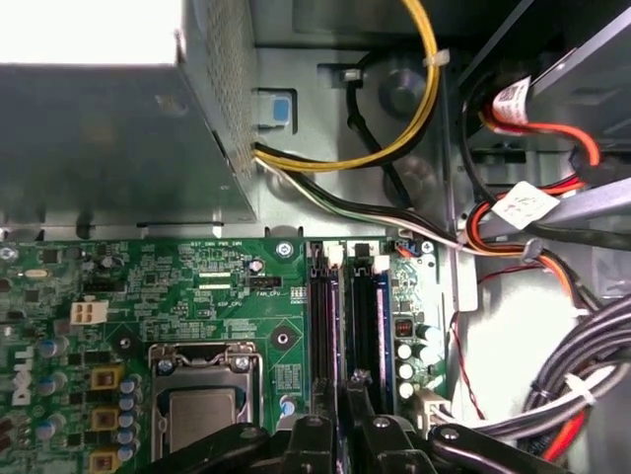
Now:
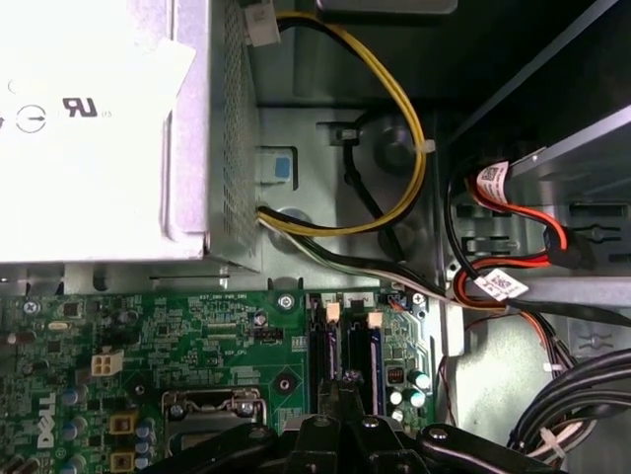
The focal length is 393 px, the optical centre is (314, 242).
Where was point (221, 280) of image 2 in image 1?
[214, 228]
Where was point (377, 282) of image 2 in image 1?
[382, 232]
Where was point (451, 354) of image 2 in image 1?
[462, 309]
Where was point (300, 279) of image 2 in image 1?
[300, 228]
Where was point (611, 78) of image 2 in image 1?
out of view
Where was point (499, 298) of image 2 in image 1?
[521, 226]
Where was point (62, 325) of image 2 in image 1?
[41, 272]
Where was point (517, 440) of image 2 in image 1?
[539, 390]
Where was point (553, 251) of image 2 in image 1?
[584, 168]
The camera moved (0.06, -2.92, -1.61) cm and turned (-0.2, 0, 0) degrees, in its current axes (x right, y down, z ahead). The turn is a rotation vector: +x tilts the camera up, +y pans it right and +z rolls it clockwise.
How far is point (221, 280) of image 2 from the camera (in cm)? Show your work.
In image 1: (214, 228)
Lens distortion: small
Corrected for the turn = (214, 228) rotated by (0.2, 0, 0) degrees = (214, 227)
Disparity in y = 227 - 280 = -53 px
Pixels from centre = 227 - 242 = -15 px
Depth = (focal length · move down - pixels from centre · move ahead) / disparity = (393 · (-2.92) - (-15) · (-1.61)) / (-53) = (-1147.56 - 24.15) / (-53) = -1171.71 / (-53) = 22.1 cm
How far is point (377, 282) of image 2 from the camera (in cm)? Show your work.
In image 1: (382, 232)
Lens distortion: small
Corrected for the turn = (382, 232) rotated by (0.2, 0, 0) degrees = (382, 231)
Disparity in y = 231 - 282 = -51 px
Pixels from centre = 231 - 242 = -11 px
Depth = (focal length · move down - pixels from centre · move ahead) / disparity = (393 · (-2.92) - (-11) · (-1.61)) / (-51) = (-1147.56 - 17.71) / (-51) = -1165.27 / (-51) = 22.8 cm
